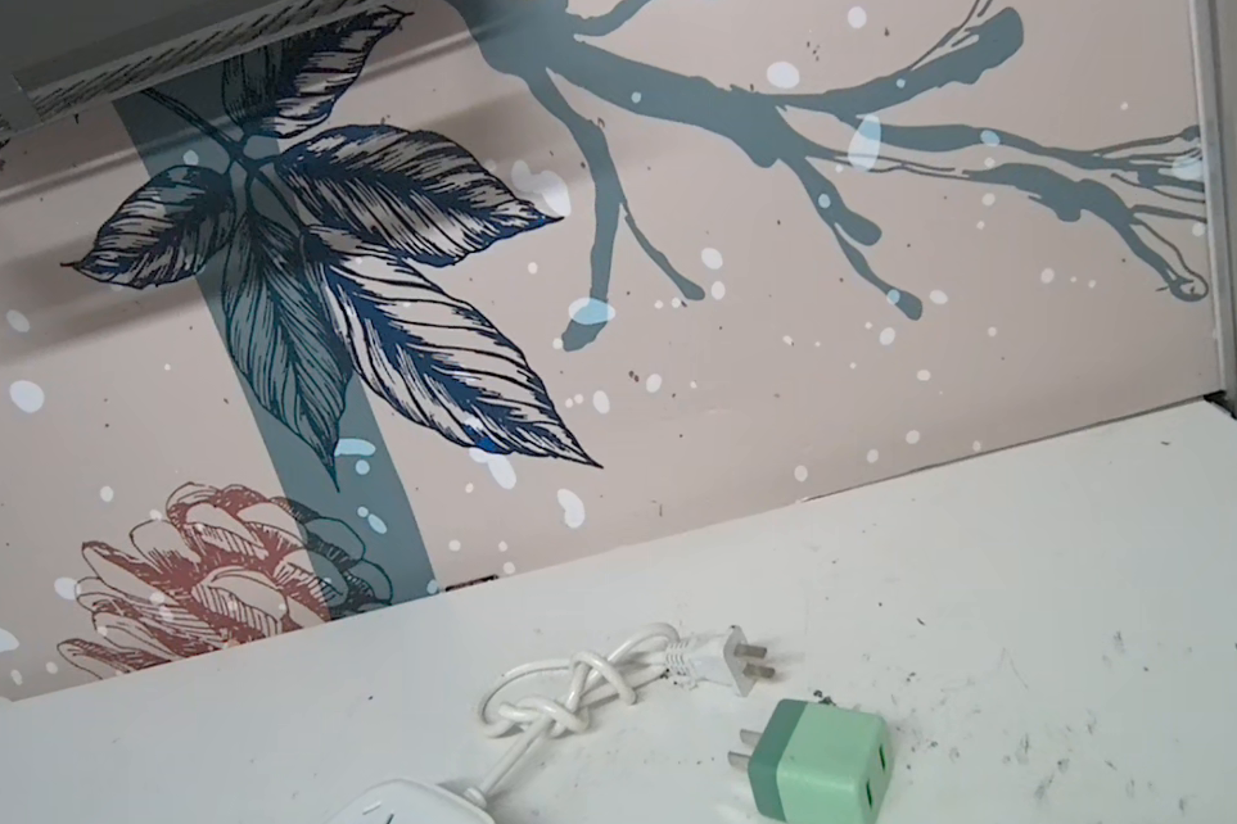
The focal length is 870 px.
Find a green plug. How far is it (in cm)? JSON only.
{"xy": [816, 764], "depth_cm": 33.0}
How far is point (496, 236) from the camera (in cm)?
57.3
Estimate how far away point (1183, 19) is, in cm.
50.5
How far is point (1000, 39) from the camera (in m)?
0.52
